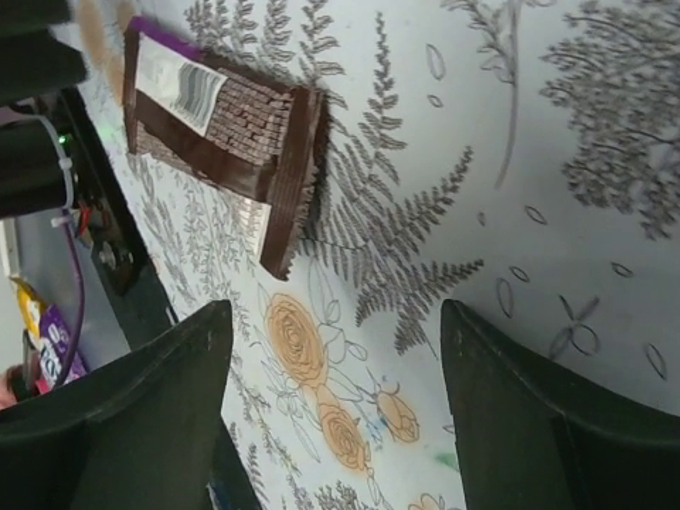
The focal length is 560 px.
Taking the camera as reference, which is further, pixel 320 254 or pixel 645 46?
pixel 320 254

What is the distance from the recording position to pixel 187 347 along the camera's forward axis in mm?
107

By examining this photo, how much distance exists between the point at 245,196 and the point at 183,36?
0.087m

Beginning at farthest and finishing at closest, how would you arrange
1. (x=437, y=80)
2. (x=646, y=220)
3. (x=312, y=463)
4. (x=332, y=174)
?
(x=312, y=463) → (x=332, y=174) → (x=437, y=80) → (x=646, y=220)

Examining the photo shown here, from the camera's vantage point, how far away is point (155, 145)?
234mm

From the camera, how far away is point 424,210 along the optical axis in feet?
0.490

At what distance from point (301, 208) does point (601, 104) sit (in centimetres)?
9.5

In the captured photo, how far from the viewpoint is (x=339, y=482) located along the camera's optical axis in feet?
0.750

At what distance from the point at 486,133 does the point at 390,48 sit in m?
0.036

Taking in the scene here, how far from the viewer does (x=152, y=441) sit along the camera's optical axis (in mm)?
87

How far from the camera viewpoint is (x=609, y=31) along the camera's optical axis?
101 millimetres

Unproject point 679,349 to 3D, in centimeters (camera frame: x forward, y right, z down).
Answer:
(10.8, 6.6, 1.8)

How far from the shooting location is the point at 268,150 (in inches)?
6.94

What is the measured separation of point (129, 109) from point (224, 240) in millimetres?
75

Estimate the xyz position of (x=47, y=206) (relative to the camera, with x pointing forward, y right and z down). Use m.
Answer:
(0.372, -0.197, -0.033)

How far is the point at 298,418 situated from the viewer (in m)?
0.241

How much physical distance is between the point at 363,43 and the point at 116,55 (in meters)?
0.189

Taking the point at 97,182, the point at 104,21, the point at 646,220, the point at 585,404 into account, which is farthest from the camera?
the point at 97,182

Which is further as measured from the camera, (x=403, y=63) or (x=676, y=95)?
(x=403, y=63)

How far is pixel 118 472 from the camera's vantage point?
75mm

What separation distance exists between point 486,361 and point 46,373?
65.3 cm

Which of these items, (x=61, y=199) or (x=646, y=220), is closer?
(x=646, y=220)

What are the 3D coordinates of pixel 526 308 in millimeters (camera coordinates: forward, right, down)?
(133, 44, 13)
